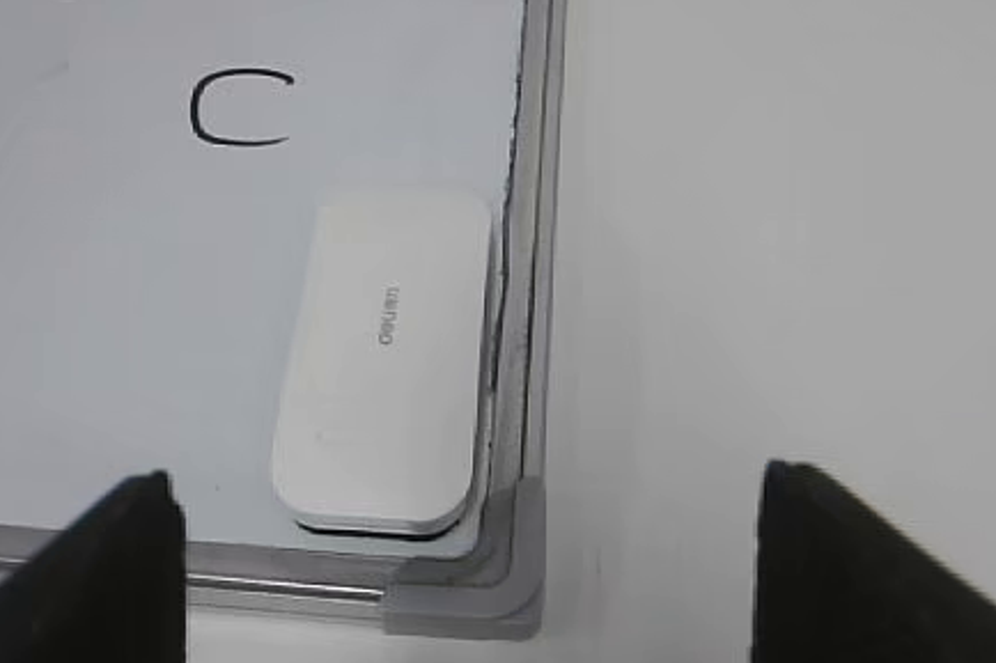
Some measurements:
How much left-right adjustment before the fingers are lined up with the eraser at [386, 365]?
Probably 0.022 metres left.
Advance the TCP 0.5 metres along its approach direction: would it remain short of the eraser at [386, 365]?
nope
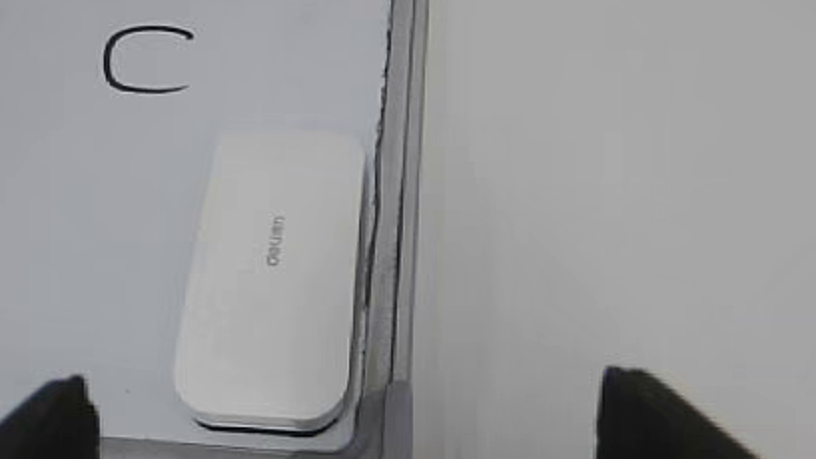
How much left-right adjustment before the fingers are lined up with the eraser at [272, 280]?
Probably 0.023 metres left.
Advance the TCP 0.3 metres along its approach direction: would it remain short of the eraser at [272, 280]?
nope
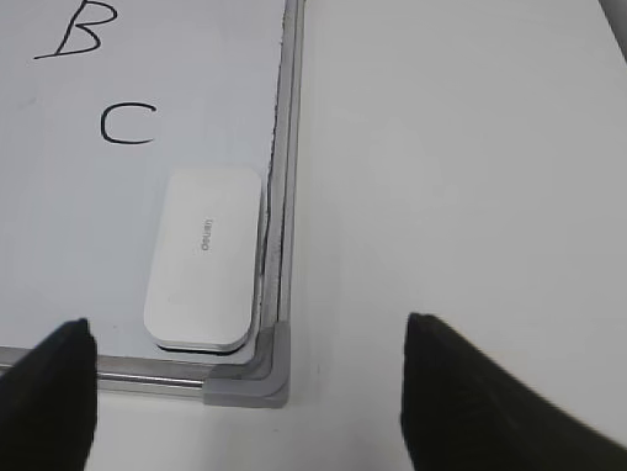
How much left-right adjustment before the fingers are lined up with the eraser at [203, 259]?
Probably 0.023 metres left.
Advance the TCP 0.6 metres along its approach direction: would it remain short of the eraser at [203, 259]?
nope
